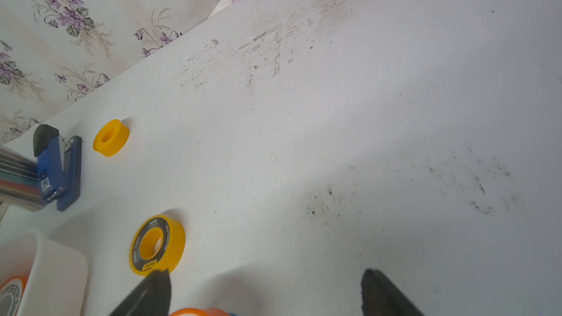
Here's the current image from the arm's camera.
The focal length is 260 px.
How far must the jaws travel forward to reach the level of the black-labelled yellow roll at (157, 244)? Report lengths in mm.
Only counting the approach direction, the black-labelled yellow roll at (157, 244) is forward of the fingertip plane by 128 mm.
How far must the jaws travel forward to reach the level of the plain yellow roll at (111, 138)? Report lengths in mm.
Only counting the approach direction, the plain yellow roll at (111, 138) is forward of the fingertip plane by 296 mm.
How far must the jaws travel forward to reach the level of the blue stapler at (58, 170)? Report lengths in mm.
Only counting the approach direction, the blue stapler at (58, 170) is forward of the fingertip plane by 267 mm.
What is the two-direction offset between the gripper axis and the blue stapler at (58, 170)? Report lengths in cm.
To line the gripper up with the blue stapler at (58, 170) in its own frame, it should move 30.9 cm left and 13.3 cm down.
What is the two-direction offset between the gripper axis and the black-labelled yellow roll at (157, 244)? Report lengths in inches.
The sideways and vertical offset from the gripper's axis to the black-labelled yellow roll at (157, 244) is 4.2 in left and 4.9 in down.
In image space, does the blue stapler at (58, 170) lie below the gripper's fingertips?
No.
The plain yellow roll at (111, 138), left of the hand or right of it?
In this image, the plain yellow roll at (111, 138) sits on the gripper's left.
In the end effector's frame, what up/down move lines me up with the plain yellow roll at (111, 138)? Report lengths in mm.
The up/down move of the end effector in its own frame that lines it up with the plain yellow roll at (111, 138) is 97 mm down.
